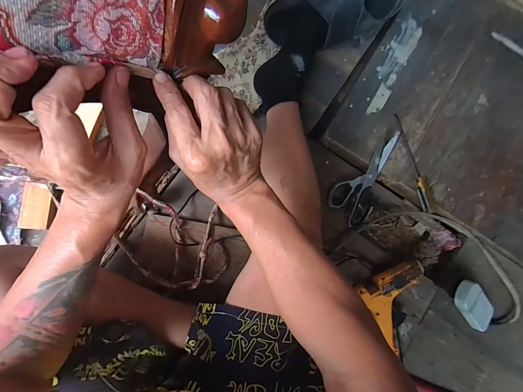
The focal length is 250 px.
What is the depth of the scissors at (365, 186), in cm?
53.9
